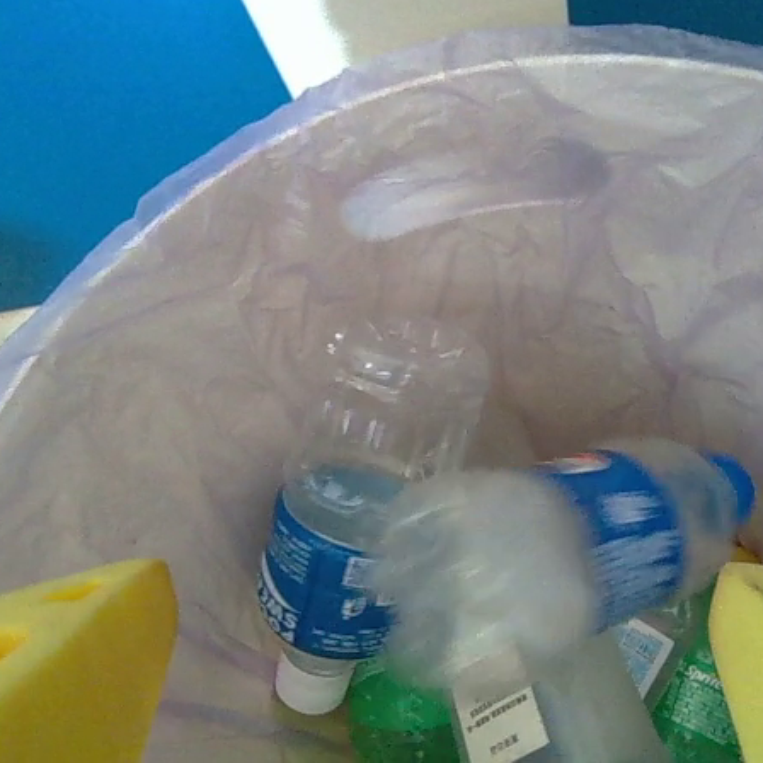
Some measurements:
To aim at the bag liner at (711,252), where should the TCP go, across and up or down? 8.5 cm to the right / 0.6 cm up
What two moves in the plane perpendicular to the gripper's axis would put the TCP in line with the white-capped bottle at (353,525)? 3.0 cm to the left / 8.4 cm down
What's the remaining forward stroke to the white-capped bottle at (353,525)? 11.1 cm
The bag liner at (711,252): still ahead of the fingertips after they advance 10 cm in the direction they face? Yes
